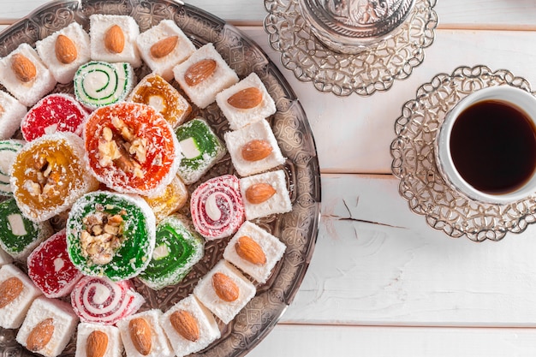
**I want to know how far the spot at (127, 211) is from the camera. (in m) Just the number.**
0.512

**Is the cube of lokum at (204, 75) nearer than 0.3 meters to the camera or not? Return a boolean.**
False

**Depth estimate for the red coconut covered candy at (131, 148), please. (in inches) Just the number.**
19.7

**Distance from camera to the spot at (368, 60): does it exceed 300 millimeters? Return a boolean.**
True

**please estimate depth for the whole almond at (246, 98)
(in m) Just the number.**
0.530

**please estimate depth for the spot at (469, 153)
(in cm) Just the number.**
53.8

